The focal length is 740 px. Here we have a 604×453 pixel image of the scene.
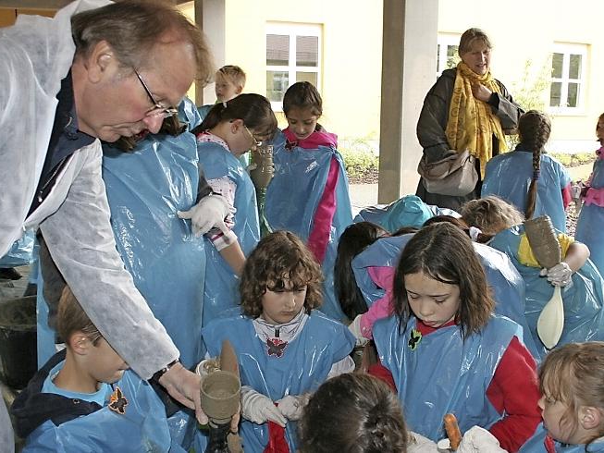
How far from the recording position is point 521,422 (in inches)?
80.0

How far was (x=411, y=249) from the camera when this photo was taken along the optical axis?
86.5 inches

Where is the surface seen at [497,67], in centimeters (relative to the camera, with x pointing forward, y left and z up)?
(1304, -342, 280)

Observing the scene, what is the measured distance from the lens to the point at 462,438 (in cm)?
186

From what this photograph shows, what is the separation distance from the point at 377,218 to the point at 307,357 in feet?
4.69

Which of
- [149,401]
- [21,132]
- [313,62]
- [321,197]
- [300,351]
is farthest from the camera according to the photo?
[313,62]

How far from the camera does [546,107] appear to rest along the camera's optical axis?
11.9 m

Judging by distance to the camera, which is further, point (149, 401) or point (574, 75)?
point (574, 75)

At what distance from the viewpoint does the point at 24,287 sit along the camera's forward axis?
5.56 m

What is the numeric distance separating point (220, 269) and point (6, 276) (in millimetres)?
3406

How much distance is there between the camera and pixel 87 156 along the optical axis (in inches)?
64.9

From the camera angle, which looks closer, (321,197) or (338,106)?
(321,197)

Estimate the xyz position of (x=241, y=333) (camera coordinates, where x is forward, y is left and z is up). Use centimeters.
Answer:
(251, 21, -37)

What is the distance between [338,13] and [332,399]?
39.4 ft

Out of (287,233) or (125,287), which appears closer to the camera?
(125,287)

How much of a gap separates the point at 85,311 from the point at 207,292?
4.71 ft

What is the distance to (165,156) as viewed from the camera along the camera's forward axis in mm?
2811

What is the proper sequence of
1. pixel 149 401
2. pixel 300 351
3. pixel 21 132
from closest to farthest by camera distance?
pixel 21 132 < pixel 149 401 < pixel 300 351

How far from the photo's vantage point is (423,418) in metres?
2.15

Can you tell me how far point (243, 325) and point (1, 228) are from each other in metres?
1.26

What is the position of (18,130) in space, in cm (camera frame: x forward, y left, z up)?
(129, 50, 17)

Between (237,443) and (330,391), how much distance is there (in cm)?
44

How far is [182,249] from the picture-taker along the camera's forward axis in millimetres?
2774
